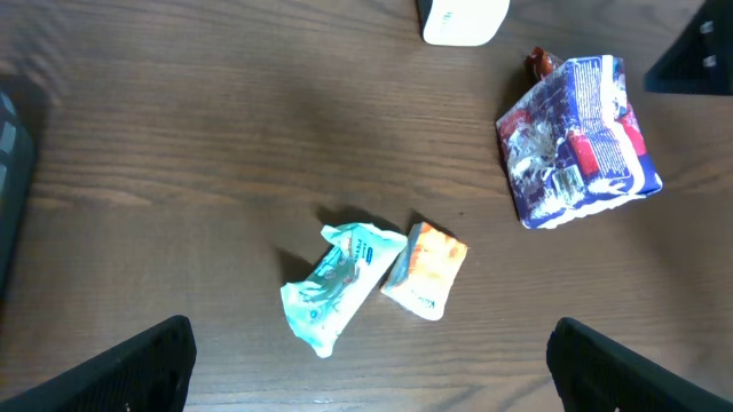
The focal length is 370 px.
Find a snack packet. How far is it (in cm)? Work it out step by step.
Location: (426, 268)
Opposite edges: (408, 309), (445, 235)
Size in the image = √((445 - 408)² + (309 - 235)²) = 83 px
True size ≈ 7.3 cm
Depth = focal length × true size / size in the image = 370 × 7.3 / 83 = 32.5 cm
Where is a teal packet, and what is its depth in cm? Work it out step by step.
Location: (324, 299)
Opposite edges: (296, 336), (372, 224)
Size in the image = √((372 - 296)² + (336 - 224)²) = 135 px
True size ≈ 10.9 cm
Depth = focal length × true size / size in the image = 370 × 10.9 / 135 = 29.9 cm
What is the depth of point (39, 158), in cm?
31.0
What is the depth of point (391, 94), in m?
0.40
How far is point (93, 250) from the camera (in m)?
0.30
